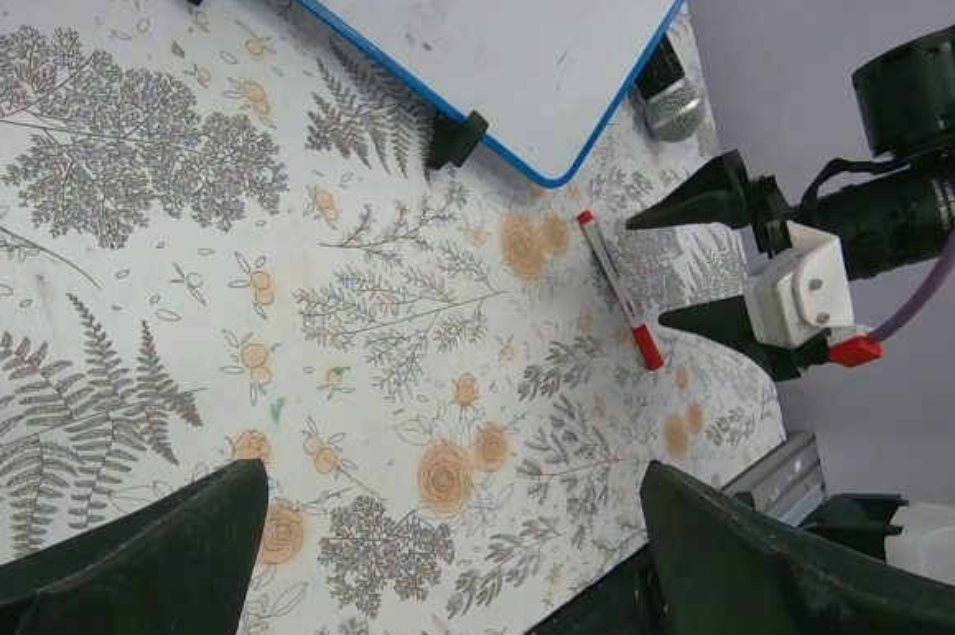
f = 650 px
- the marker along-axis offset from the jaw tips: 27.7 cm
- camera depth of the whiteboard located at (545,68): 38.4 cm
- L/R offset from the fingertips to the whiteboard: right: 5.0 cm
